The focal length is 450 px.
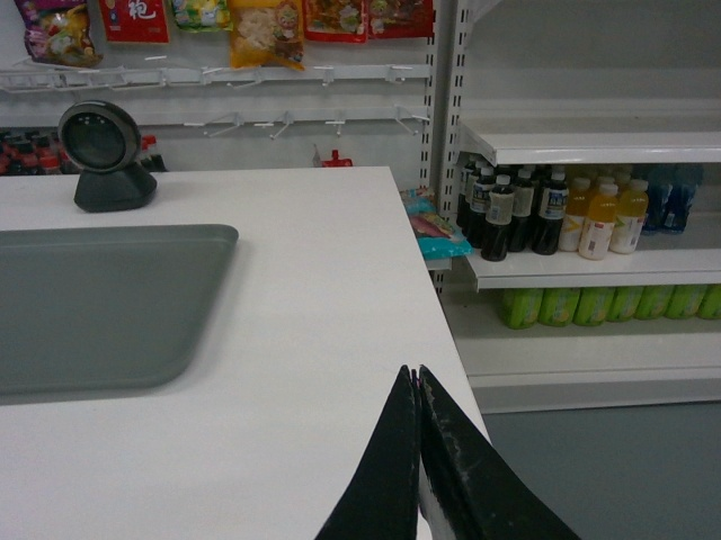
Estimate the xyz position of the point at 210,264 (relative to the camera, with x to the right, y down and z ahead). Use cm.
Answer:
(-16.5, -1.3, 47.0)

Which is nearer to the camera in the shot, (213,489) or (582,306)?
(213,489)

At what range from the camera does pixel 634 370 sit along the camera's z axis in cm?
118.0

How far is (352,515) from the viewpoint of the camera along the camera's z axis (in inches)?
2.42

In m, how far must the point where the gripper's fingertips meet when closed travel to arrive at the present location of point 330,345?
0.27

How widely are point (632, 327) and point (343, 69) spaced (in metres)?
1.10

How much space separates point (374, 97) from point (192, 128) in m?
0.49

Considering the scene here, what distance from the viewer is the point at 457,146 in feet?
4.08

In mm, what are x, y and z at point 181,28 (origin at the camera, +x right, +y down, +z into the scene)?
(-434, -580, 1045)

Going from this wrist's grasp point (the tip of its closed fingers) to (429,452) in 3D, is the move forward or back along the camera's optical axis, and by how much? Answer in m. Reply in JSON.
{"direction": "back", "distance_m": 0.021}

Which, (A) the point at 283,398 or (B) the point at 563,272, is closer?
(A) the point at 283,398

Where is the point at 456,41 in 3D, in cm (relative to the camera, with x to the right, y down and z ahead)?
(22.3, -60.1, 114.2)

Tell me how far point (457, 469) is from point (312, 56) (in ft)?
3.97

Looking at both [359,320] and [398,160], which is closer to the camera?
[359,320]

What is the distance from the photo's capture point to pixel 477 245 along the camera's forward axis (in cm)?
118.8

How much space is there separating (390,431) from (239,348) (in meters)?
0.30

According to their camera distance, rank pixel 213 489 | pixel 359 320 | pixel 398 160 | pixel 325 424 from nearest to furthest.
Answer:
pixel 213 489 → pixel 325 424 → pixel 359 320 → pixel 398 160

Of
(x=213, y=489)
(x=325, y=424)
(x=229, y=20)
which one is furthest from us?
(x=229, y=20)

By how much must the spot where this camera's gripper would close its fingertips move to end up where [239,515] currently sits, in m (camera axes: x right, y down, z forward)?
(-0.077, 0.103, 0.135)

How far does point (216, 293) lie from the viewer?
420 mm

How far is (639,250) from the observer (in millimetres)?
1194

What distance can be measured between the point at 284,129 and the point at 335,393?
1035 mm

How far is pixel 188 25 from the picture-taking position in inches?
40.92

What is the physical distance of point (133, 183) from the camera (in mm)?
610

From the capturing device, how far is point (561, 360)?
1.21 m

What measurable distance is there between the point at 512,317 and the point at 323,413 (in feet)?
3.61

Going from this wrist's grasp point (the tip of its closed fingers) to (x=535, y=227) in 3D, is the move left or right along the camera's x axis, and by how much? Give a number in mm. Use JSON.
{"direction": "right", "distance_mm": 419}
